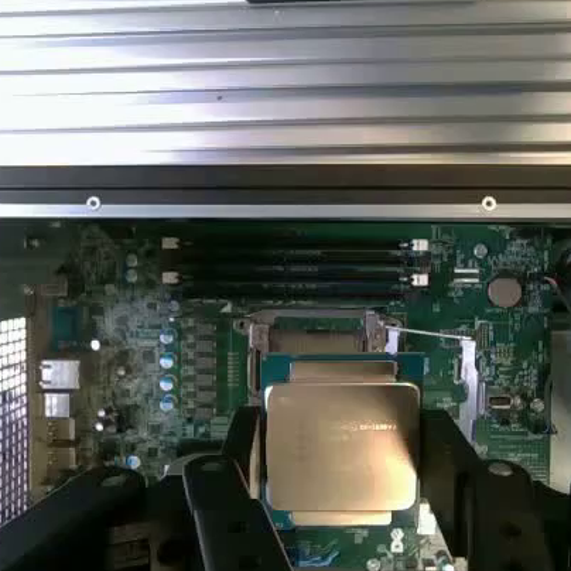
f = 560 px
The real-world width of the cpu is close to thirty-seven millimetres.
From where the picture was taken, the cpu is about one hundred thirty-seven millimetres away.
